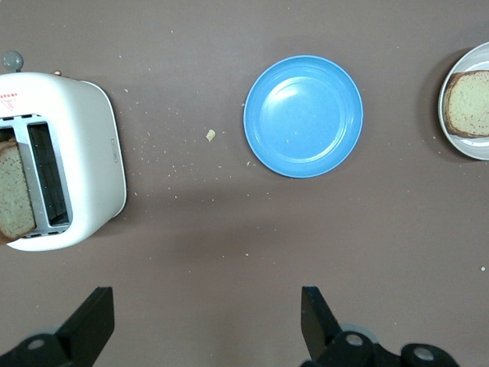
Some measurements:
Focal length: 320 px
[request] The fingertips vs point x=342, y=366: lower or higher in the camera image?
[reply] Higher
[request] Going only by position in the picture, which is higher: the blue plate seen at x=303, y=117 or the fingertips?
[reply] The blue plate seen at x=303, y=117
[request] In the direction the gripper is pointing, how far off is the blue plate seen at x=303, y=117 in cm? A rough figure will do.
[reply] 39 cm
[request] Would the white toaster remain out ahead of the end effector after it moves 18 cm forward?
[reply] Yes
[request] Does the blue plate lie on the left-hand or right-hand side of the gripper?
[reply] Right
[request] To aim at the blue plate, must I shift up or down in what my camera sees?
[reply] Up
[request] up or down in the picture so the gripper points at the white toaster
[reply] Up
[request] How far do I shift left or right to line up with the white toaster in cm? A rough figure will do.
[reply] Left: 17 cm
